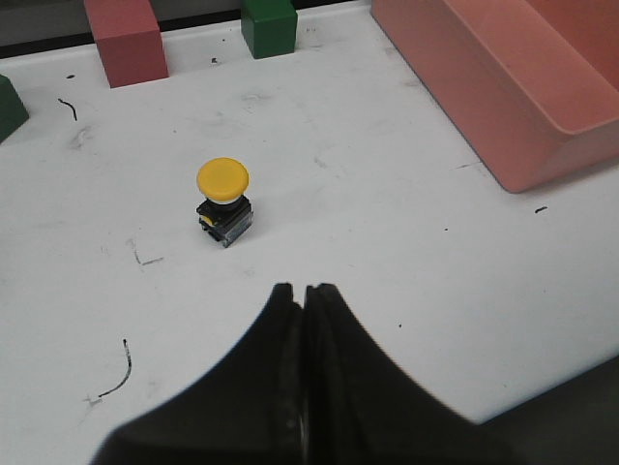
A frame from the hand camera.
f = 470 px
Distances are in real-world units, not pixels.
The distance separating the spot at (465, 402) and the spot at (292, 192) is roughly 22.4cm.
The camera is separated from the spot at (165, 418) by 6.3cm.
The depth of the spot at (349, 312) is 10.5cm.
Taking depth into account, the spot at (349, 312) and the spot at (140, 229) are 33.4cm apart.
